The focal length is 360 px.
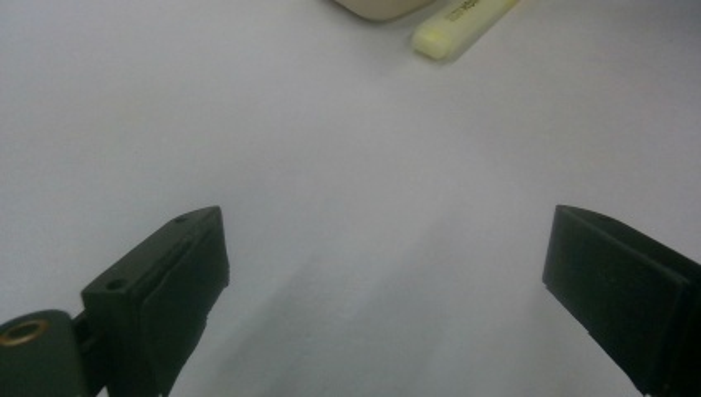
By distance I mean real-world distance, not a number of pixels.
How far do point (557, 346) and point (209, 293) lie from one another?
4.53 inches

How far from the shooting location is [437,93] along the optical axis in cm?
19.2

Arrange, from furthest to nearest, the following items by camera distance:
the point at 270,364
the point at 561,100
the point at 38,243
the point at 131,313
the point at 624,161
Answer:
the point at 561,100
the point at 624,161
the point at 38,243
the point at 270,364
the point at 131,313

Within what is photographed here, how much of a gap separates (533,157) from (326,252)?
0.107 meters

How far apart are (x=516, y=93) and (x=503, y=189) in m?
0.067

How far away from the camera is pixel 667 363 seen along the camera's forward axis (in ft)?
0.206

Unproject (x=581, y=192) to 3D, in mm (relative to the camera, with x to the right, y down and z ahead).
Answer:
(102, -3, 158)

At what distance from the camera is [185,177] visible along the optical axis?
0.517 feet

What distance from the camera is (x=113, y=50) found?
0.207 metres

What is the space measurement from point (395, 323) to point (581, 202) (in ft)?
0.325

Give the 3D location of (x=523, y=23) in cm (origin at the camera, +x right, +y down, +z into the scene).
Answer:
(11.2, -11.4, 23.1)

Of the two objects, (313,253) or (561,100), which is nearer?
(313,253)

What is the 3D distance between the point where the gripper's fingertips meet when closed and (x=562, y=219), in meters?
0.050

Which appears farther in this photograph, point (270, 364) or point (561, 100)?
point (561, 100)

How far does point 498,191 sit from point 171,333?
13.7 centimetres

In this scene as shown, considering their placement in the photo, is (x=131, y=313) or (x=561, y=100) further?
(x=561, y=100)

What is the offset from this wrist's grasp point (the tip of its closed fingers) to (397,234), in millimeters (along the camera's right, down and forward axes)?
(9, 7, 32)

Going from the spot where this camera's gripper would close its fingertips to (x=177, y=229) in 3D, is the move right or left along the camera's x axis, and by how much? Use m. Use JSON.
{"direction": "left", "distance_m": 0.048}

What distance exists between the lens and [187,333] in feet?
0.237

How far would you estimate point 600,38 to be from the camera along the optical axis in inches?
8.82

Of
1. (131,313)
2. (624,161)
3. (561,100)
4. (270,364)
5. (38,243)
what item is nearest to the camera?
(131,313)

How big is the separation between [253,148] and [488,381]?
0.133m

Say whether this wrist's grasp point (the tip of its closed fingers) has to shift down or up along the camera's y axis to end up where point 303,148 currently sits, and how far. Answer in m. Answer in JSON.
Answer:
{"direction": "up", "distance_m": 0.031}

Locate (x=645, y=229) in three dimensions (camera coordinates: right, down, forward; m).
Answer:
(0.123, 0.013, 0.149)

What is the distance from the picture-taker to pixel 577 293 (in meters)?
0.084

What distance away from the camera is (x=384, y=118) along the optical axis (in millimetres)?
181

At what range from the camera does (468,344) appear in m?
0.122
